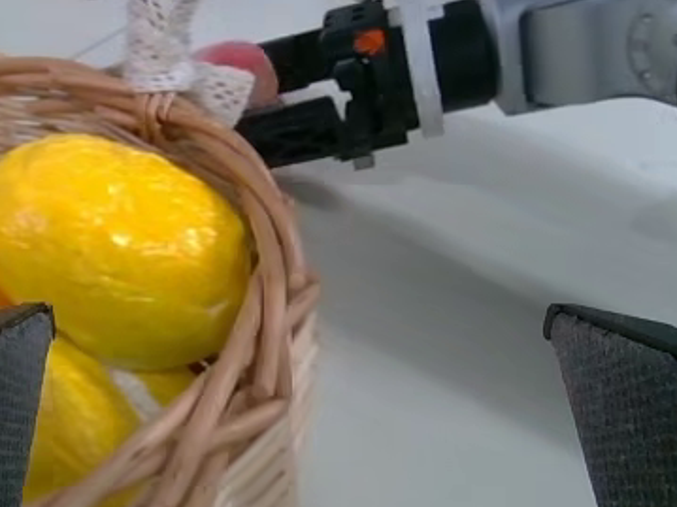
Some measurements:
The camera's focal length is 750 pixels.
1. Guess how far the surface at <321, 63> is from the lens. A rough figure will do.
35 cm
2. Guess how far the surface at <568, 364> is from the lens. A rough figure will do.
10 cm
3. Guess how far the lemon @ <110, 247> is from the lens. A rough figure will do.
17 cm
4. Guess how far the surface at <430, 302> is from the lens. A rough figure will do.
32 cm
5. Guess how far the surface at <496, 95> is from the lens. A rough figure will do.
35 cm
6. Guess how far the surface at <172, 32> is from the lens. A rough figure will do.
21 cm
